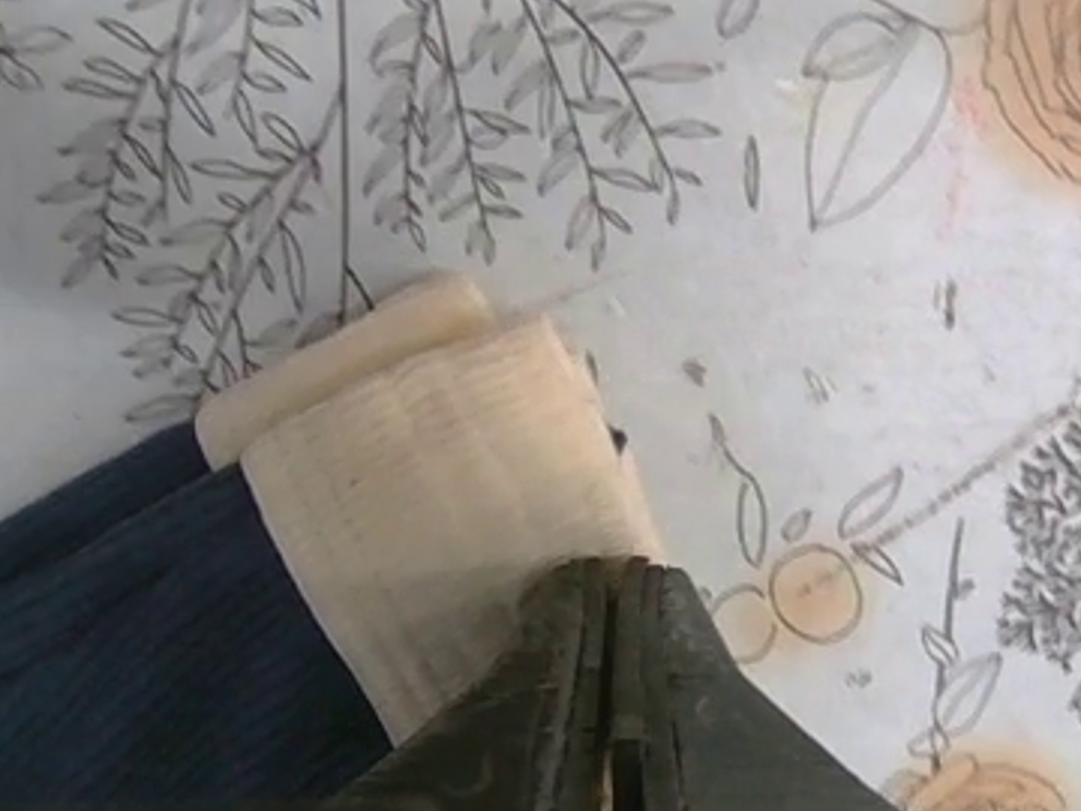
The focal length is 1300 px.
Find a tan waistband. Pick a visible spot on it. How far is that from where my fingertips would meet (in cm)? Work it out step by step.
Where the fingertips would meet: at (629, 600), depth ~ 14.9 cm
Tan waistband: at (439, 470), depth ~ 14.0 cm
Forward = object depth - fingertip depth = 14.0 - 14.9 = -0.9 cm
Right of the fingertips ~ -2.1 cm
Down from the fingertips ~ -1.5 cm
Total distance = sqrt(forward**2 + right**2 + down**2) = sqrt((-0.9)**2 + (-2.1)**2 + (-1.5)**2) = 2.7 cm
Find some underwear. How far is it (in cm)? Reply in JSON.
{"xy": [61, 665], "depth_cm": 15.1}
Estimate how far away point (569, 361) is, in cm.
14.4
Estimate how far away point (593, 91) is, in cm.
14.8
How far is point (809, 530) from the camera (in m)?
0.160
